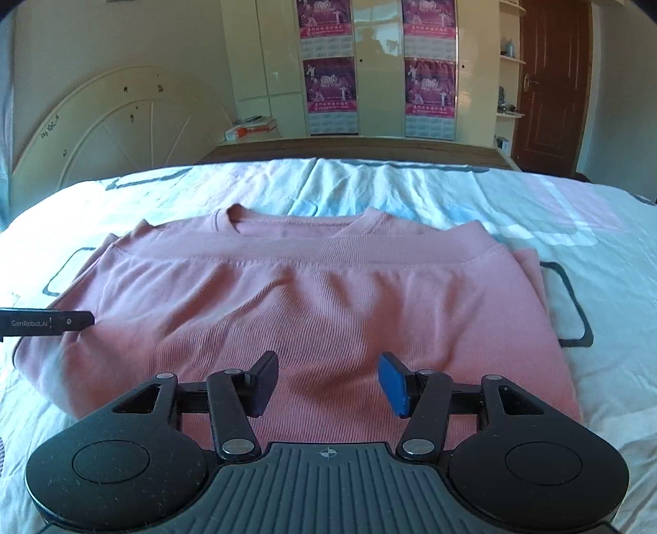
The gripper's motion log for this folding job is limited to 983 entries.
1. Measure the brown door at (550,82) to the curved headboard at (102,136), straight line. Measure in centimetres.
347.2 cm.
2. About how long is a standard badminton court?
A standard badminton court is 13.4 metres long.
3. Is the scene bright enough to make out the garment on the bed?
Yes, the scene is well lit and the garment is easy to see.
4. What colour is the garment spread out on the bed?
Pink
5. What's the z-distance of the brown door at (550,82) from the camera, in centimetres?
182.8 cm.
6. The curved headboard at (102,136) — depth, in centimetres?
99.2 cm.
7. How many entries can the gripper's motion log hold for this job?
It can hold up to 983 entries.
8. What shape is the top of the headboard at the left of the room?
It is rounded, like an arch.
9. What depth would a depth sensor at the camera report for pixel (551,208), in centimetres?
33.5 cm.
